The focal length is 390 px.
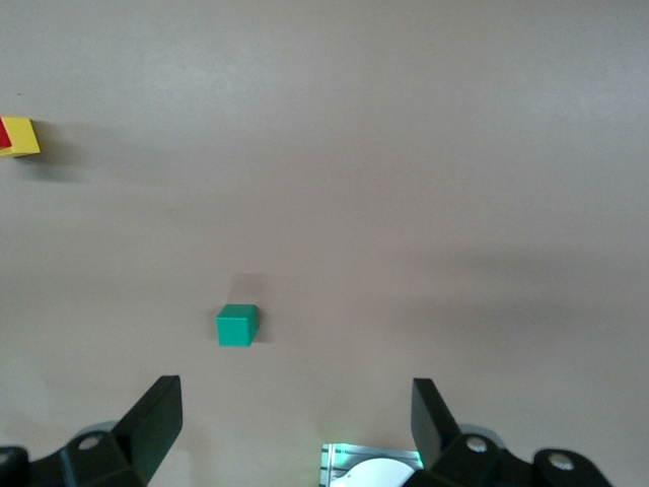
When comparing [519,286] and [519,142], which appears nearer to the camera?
[519,142]

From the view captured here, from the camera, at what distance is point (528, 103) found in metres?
0.53

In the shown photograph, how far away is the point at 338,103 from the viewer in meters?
0.54

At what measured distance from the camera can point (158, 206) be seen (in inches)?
23.44

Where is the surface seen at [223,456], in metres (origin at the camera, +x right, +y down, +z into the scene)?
(-0.190, 0.387, 0.715)

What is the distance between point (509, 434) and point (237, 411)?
469mm

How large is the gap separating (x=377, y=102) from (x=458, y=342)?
387mm

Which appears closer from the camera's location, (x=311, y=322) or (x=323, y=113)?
(x=323, y=113)

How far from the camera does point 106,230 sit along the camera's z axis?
611 millimetres

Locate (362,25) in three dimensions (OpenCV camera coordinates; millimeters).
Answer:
(47, -288, 513)

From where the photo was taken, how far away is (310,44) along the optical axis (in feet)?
1.71

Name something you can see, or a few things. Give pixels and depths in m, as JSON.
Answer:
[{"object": "yellow cube", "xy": [25, 137], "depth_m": 0.559}]

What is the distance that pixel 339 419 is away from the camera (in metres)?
0.68

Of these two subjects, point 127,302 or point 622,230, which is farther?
point 127,302

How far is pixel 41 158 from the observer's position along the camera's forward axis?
1.924ft

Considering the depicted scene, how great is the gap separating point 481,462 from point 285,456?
0.70m

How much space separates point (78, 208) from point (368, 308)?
0.48 metres

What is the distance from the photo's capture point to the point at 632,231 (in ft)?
1.84
